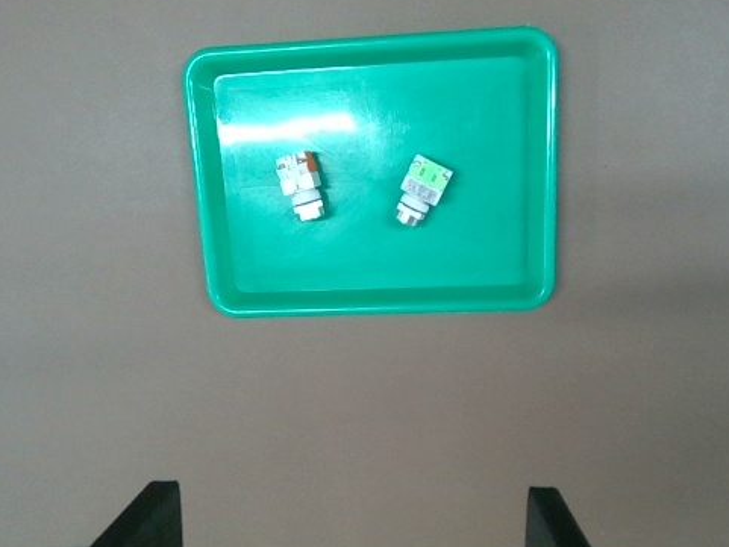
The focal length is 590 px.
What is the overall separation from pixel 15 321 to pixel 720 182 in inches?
28.83

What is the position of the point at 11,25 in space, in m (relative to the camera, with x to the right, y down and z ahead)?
(-0.338, -0.238, 0.585)

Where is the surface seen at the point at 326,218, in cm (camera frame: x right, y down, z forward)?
(-3.7, -5.3, 58.6)

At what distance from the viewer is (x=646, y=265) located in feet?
1.832

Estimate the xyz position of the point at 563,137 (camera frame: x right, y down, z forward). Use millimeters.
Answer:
(185, -127, 545)

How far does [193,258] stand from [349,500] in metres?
0.313

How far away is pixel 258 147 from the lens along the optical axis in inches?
22.87

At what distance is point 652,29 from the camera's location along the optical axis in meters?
0.517

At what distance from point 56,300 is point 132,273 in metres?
0.093

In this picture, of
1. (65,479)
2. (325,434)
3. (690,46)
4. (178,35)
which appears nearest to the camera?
(690,46)

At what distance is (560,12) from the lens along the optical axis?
1.721 feet

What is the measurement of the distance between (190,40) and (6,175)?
23.8cm

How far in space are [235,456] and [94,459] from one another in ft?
0.545

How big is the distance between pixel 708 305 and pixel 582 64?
0.862 ft

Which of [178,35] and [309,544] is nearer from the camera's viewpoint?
[178,35]

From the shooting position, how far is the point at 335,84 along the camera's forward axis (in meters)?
0.560

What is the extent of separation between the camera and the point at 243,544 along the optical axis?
672 millimetres

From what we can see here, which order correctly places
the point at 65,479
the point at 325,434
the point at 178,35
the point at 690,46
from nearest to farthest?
1. the point at 690,46
2. the point at 178,35
3. the point at 325,434
4. the point at 65,479

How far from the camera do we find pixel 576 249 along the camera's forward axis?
1.847 feet

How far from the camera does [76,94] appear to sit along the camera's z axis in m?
0.591

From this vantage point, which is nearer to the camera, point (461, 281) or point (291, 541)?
point (461, 281)

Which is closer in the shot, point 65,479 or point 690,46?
point 690,46

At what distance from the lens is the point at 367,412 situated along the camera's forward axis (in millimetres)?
622
